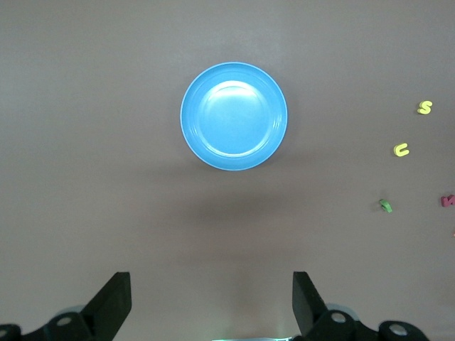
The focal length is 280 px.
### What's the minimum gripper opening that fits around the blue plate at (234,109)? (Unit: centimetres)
My estimate is 19.6 centimetres.

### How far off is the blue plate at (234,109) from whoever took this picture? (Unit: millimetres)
The depth is 521 millimetres.

